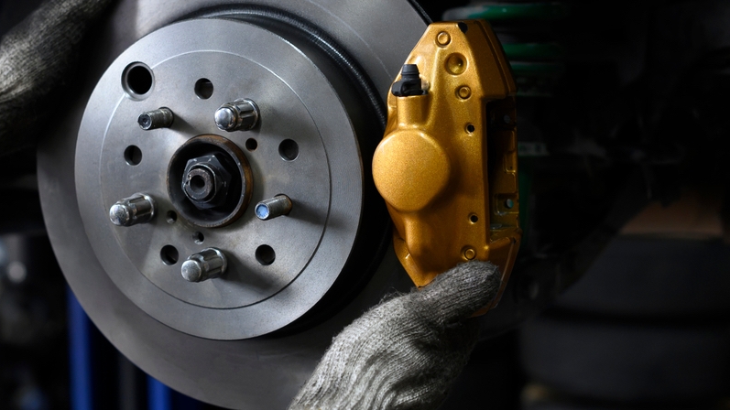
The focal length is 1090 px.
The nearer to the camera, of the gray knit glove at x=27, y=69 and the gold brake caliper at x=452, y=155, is the gold brake caliper.
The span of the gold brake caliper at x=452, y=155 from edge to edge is 0.09 m.
